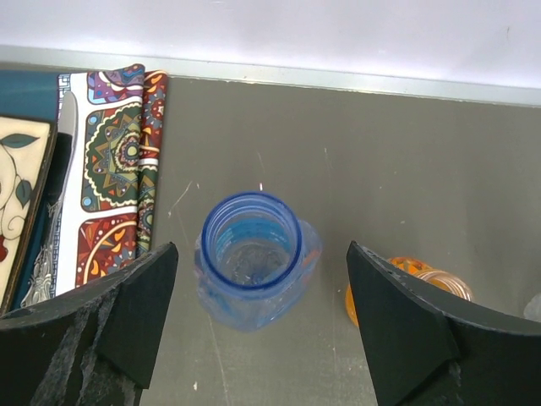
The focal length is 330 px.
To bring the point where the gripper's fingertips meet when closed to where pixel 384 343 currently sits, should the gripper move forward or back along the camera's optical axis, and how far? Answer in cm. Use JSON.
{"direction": "back", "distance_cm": 4.4}

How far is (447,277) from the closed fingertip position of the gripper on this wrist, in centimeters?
12.4

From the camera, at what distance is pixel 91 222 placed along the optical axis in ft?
1.009

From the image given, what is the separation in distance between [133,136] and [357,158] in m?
0.225

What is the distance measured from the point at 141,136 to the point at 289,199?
160 millimetres

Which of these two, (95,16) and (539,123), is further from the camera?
(539,123)

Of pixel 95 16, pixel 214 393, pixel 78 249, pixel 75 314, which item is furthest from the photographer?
pixel 95 16

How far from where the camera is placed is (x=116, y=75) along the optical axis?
34.4 cm

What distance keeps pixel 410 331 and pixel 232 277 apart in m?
0.227

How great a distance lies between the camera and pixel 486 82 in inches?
14.89

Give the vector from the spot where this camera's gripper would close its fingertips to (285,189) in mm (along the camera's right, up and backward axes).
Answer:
(18, 36, -179)

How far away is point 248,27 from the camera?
1.092 ft

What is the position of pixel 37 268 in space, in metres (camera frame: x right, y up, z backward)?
(-0.210, -0.057, -0.295)

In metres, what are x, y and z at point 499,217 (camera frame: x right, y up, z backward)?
(0.229, -0.012, -0.328)

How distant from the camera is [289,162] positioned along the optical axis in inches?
13.23

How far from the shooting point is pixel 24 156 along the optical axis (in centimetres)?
31.1

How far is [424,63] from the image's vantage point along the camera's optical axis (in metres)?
0.361

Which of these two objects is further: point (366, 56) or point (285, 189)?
point (366, 56)

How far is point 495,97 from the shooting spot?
372mm

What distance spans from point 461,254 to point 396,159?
112 millimetres

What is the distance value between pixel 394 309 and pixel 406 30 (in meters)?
0.317

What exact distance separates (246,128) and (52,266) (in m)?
0.224

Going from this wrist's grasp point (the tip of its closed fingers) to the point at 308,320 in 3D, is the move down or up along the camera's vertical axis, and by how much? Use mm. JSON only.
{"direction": "down", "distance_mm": 82}

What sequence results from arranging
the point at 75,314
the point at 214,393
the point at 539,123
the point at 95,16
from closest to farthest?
the point at 75,314 → the point at 214,393 → the point at 95,16 → the point at 539,123

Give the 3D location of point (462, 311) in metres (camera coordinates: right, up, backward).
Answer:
(0.046, -0.025, -0.078)

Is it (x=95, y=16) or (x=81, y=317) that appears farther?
(x=95, y=16)

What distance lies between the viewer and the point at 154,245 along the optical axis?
30.9cm
